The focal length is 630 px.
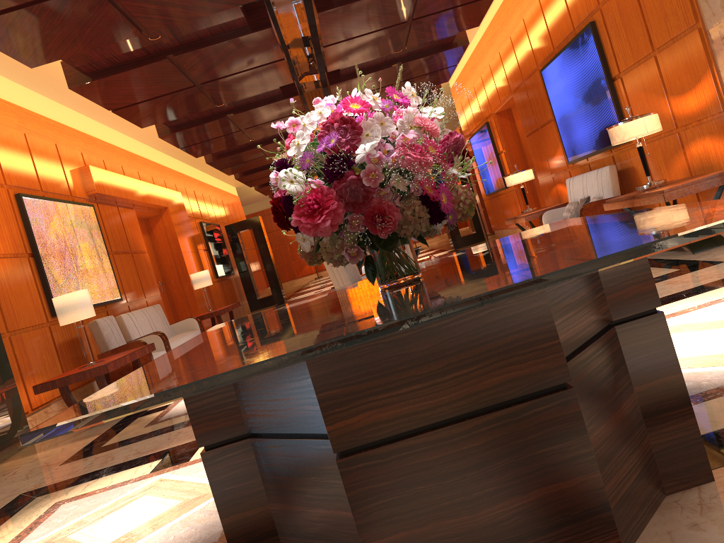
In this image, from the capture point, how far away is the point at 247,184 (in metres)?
16.4

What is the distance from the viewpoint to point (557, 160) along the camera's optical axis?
9760 mm

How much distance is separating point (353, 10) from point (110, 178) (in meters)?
5.21

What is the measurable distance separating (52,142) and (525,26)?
6979 millimetres

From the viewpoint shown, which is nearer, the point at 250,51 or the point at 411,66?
the point at 250,51

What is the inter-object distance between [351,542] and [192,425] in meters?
0.53

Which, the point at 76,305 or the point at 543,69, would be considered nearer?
the point at 76,305

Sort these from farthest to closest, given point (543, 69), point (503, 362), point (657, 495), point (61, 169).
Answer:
point (543, 69)
point (61, 169)
point (657, 495)
point (503, 362)

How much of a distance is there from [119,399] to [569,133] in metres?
8.53

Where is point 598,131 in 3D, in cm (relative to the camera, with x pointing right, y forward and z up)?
(298, 788, 144)

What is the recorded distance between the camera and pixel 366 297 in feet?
6.01

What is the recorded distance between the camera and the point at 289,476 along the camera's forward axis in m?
1.60

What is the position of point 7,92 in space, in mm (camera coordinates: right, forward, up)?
(-4384, 7746, 1906)

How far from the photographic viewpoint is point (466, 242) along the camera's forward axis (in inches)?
685

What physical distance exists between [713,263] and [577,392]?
12.5ft

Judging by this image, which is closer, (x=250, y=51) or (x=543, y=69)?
(x=250, y=51)

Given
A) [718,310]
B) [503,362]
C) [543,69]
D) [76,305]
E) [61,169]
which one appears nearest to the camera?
[503,362]

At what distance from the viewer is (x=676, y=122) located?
20.5ft

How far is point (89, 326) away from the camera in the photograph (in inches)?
284

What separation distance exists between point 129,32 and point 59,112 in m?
4.29

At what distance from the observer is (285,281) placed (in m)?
29.0

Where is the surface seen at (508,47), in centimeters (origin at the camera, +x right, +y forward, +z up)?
(244, 1046, 332)

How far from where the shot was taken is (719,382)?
2373 millimetres
